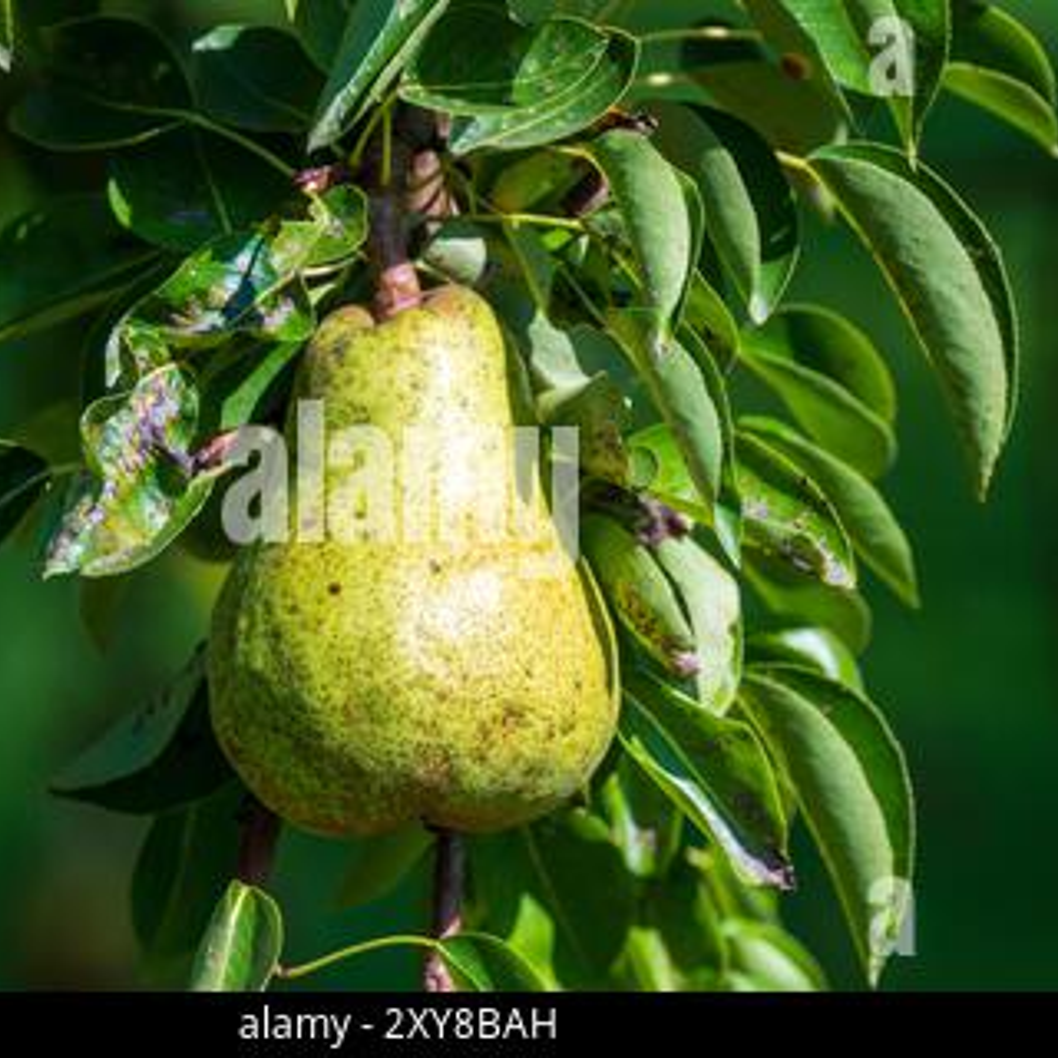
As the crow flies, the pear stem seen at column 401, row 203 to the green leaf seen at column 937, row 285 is 10.7 cm.
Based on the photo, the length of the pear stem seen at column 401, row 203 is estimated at 4.2 cm.
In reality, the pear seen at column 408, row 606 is 7.2 cm wide.
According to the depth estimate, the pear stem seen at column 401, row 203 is 86.2 cm from the camera.
